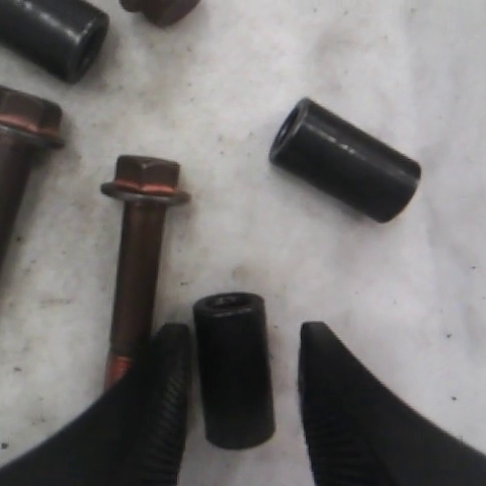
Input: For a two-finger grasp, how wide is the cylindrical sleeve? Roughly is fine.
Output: roughly 17 mm
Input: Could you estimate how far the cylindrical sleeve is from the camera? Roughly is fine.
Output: roughly 112 mm
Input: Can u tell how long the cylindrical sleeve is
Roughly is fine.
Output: roughly 36 mm
